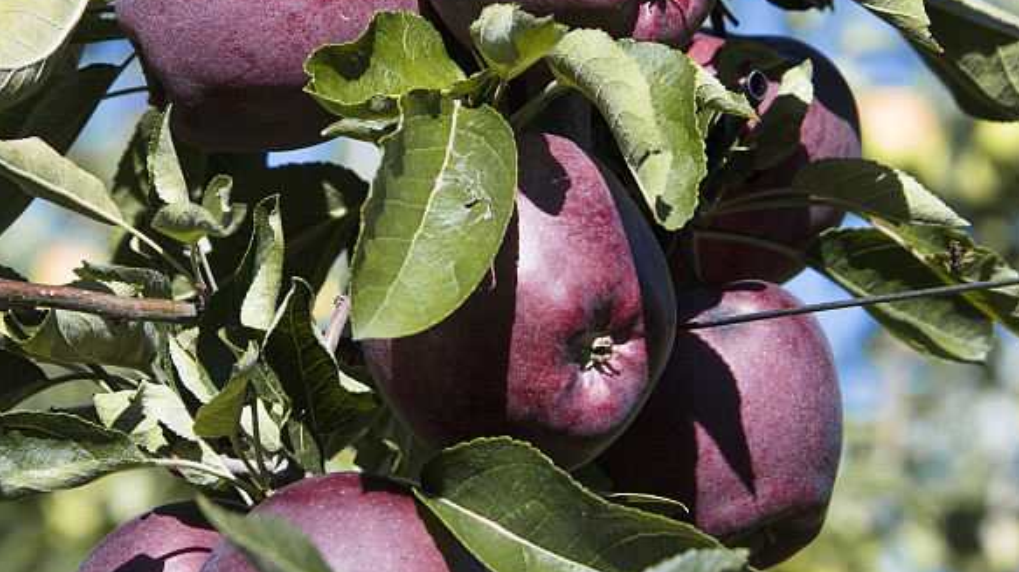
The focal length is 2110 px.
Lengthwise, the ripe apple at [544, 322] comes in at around seven centimetres.
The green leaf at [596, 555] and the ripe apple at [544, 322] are six centimetres apart.
